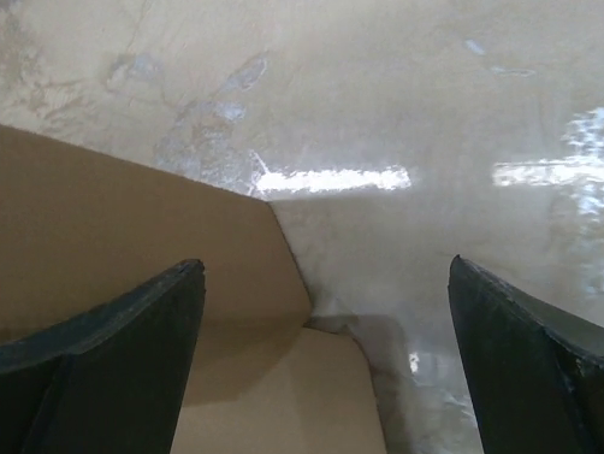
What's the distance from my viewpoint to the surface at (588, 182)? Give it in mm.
173 millimetres

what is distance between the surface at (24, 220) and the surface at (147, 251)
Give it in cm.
4 centimetres

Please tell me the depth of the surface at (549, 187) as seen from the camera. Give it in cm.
18 centimetres

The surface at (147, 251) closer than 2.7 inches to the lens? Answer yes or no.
no

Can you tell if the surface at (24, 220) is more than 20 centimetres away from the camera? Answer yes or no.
no

